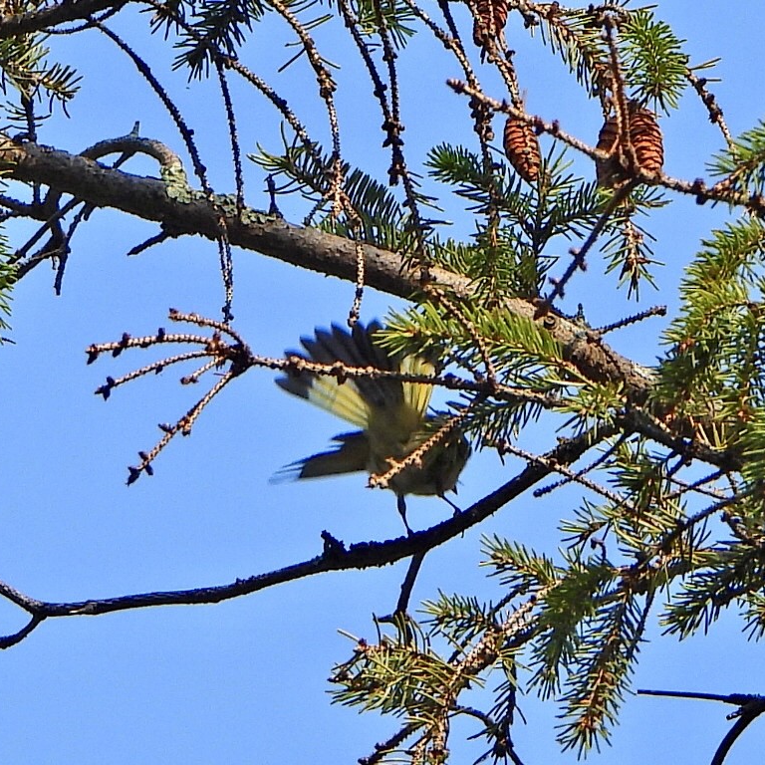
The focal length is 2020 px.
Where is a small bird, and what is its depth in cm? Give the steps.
Location: (376, 415)
Endpoints: (304, 338), (452, 505)
Span in the image = √((452 − 304)² + (505 − 338)²) = 223 px
Real span ≈ 12.4 cm
Depth = focal length × real span ÷ span in the image = 2020 × 12.4 ÷ 223 = 112.3 cm
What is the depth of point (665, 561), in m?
0.672
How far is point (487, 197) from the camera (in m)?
0.732
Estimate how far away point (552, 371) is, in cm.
65.9
